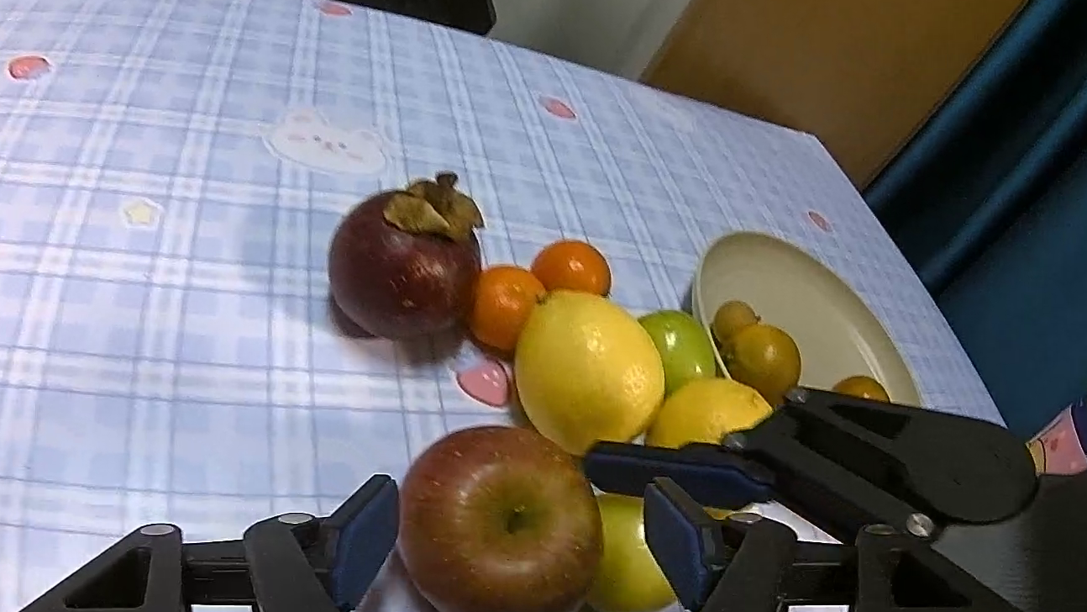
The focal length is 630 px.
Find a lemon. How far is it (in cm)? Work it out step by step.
Location: (588, 366)
Edge pixels: (520, 332), (652, 416)
Size in the image = √((652 − 520)² + (416 − 332)²) = 156 px
Physical size ≈ 5.6 cm
Depth = focal length × physical size ÷ size in the image = 630 × 5.6 ÷ 156 = 22.6 cm
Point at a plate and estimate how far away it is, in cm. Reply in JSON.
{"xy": [793, 293], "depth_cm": 38.1}
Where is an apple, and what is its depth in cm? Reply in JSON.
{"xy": [499, 514], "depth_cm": 16.1}
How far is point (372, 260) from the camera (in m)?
0.21
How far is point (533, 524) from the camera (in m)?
0.16
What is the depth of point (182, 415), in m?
0.19
